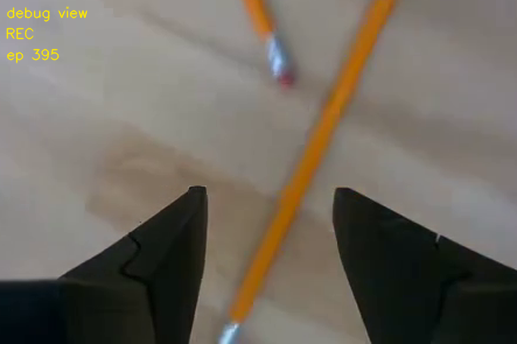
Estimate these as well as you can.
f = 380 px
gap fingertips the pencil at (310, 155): 6 cm.
